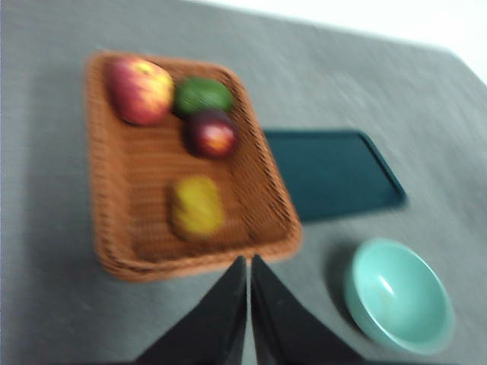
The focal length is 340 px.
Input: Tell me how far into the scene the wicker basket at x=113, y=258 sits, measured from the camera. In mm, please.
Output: Around 280 mm.
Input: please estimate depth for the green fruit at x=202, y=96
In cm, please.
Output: Roughly 43.8 cm from the viewpoint.
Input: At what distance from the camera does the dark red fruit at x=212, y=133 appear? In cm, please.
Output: Close to 40.4 cm.
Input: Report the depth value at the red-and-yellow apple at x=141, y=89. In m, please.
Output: Roughly 0.390 m.
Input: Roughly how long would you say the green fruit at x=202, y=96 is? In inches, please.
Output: around 2.9 in
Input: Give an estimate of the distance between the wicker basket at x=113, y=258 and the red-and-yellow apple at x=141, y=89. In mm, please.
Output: I'd say 200 mm.
